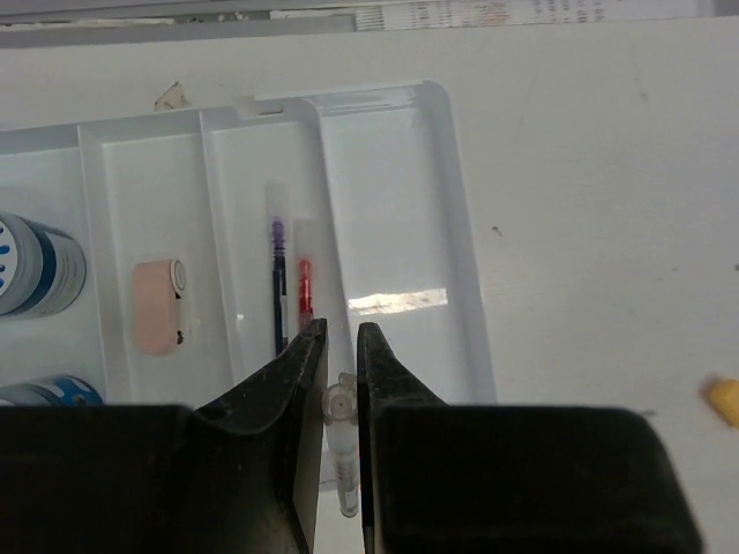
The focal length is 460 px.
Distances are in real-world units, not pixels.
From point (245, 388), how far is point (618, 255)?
1.161ft

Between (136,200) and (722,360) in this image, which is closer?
(136,200)

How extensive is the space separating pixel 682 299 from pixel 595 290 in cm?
7.5

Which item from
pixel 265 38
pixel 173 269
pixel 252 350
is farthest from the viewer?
pixel 265 38

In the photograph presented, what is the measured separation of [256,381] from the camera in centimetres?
9.4

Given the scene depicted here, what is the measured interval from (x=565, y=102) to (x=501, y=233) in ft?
0.405

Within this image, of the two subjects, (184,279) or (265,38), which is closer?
(184,279)

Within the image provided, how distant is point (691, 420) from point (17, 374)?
0.500 metres

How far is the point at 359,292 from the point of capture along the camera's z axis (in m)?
0.335

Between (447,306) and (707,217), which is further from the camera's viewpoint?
(707,217)

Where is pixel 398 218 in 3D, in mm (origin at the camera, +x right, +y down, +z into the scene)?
(29, -47, 342)

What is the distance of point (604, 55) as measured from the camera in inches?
14.63

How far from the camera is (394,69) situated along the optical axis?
355mm

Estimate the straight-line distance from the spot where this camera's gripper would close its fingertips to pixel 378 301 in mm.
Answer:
187

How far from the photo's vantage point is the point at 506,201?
0.353 m

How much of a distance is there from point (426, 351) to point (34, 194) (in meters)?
0.303

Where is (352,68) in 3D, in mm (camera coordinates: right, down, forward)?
(-6, -166, 352)

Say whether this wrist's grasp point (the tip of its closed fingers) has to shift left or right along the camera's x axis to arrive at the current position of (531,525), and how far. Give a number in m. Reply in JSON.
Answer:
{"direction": "right", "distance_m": 0.016}

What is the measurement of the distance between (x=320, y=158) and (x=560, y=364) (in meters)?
0.241

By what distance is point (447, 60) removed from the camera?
1.178 feet

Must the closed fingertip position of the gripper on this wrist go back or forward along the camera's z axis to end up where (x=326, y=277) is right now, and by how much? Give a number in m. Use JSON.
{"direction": "forward", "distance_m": 0.182}

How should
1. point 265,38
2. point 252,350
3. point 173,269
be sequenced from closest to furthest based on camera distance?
point 173,269 → point 252,350 → point 265,38

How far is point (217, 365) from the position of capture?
0.319 meters

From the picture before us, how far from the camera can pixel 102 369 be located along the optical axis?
311mm

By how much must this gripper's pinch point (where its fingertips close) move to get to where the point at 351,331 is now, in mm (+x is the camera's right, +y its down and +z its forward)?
(-1, 20, 181)

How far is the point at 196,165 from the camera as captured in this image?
1.081 feet

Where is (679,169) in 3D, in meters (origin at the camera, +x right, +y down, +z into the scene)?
(0.262, -0.092, 0.369)
